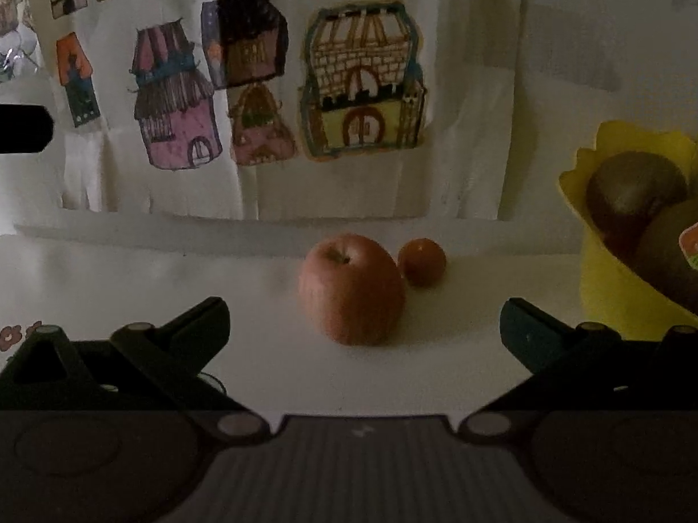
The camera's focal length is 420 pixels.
**To pick up the red apple near [353, 291], how wide is it across in centimeters? Answer in JSON.**
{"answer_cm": 6.2}

